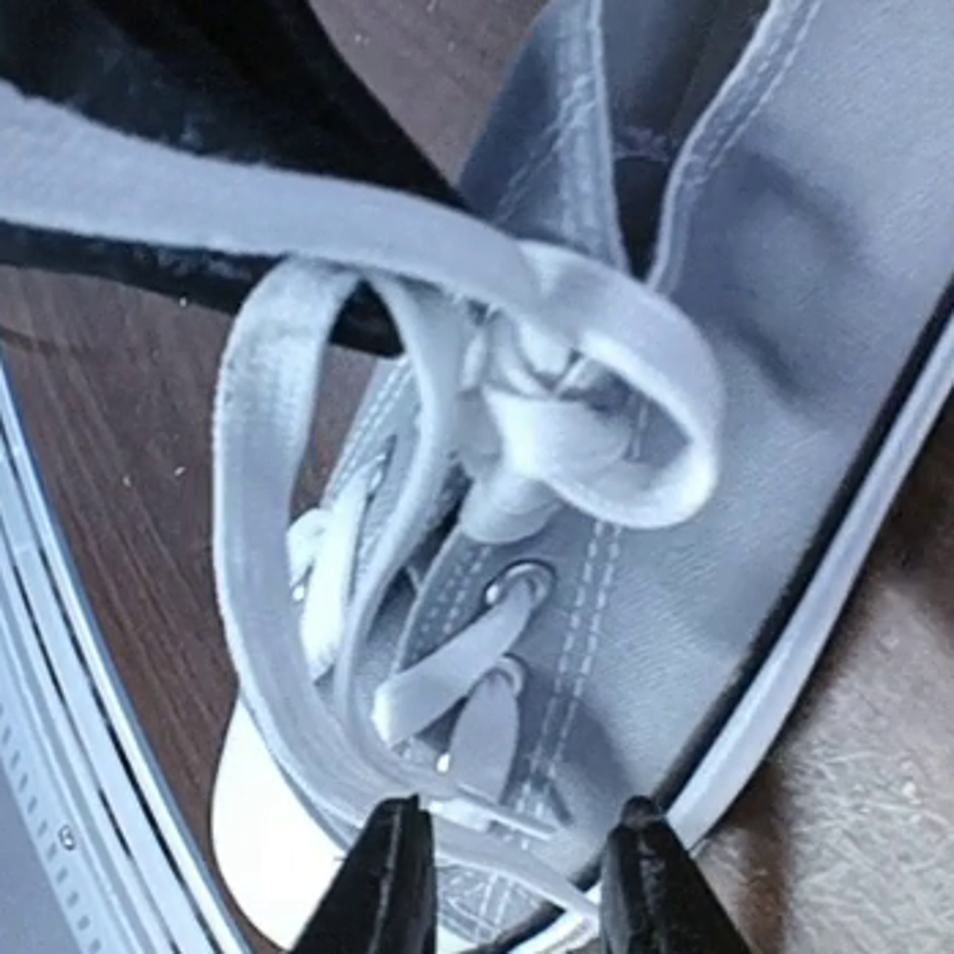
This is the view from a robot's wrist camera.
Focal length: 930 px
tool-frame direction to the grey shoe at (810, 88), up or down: up
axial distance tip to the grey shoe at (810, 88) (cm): 5
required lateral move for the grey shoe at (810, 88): right
